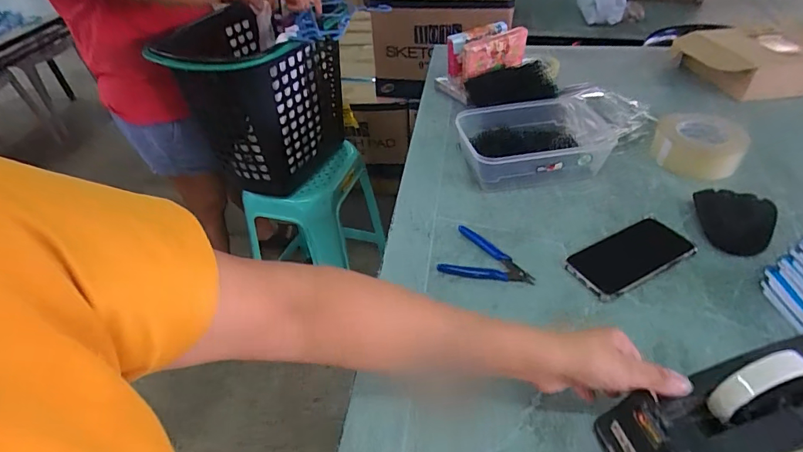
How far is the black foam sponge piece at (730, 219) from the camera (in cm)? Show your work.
Edge pixels: (696, 216), (777, 216)
Real size across the view: about 11.4 cm
Size in the image = 777 - 696 = 81 px
Focal length: about 440 px
Distance = focal length * real size / size in the image = 440 * 11.4 / 81 = 61.9 cm
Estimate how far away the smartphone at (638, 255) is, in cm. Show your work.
Edge pixels: (581, 282), (679, 234)
Real size across the view: about 14.5 cm
Size in the image = sqrt((679 - 581)^2 + (282 - 234)^2) = 109 px
Distance = focal length * real size / size in the image = 440 * 14.5 / 109 = 58.5 cm
